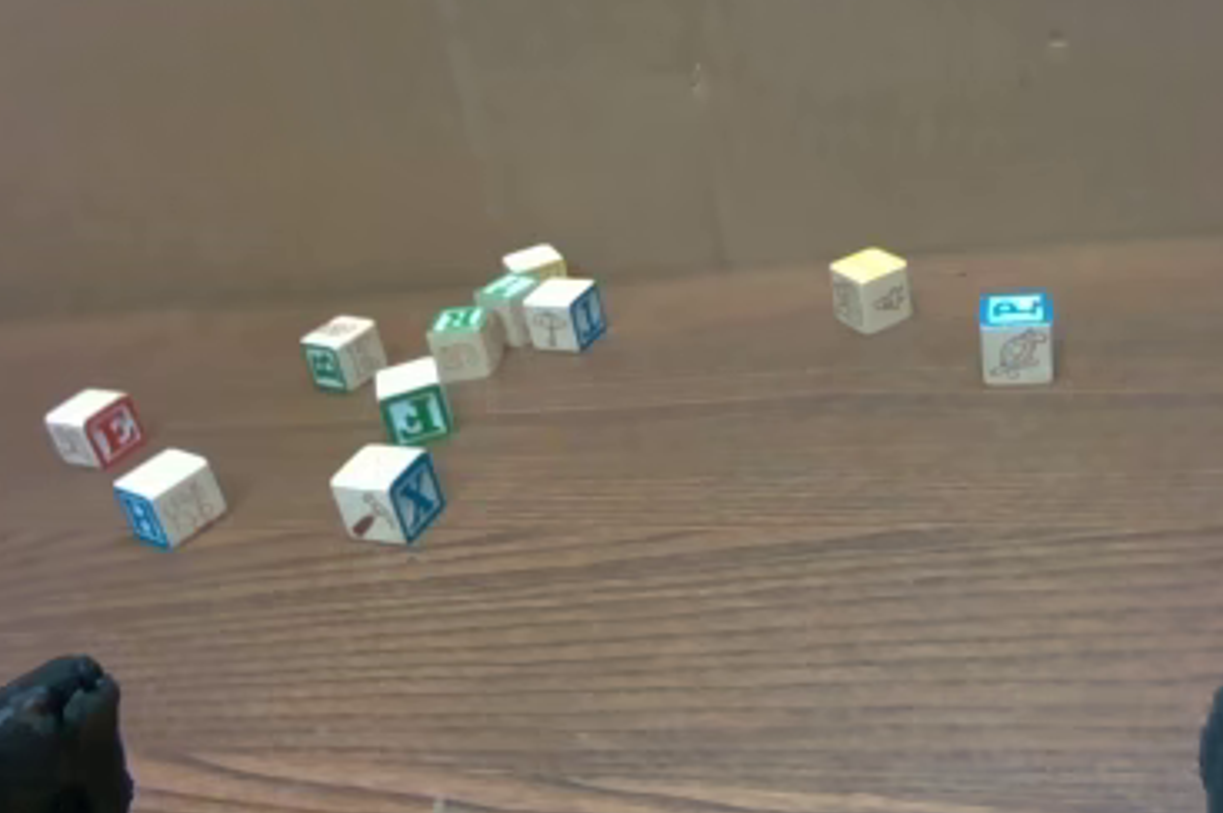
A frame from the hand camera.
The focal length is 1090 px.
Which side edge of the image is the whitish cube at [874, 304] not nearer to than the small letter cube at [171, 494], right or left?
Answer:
Left.
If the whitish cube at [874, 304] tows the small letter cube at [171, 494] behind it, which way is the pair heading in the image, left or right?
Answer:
Right.
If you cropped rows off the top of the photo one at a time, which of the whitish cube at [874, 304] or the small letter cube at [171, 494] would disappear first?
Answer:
The whitish cube.
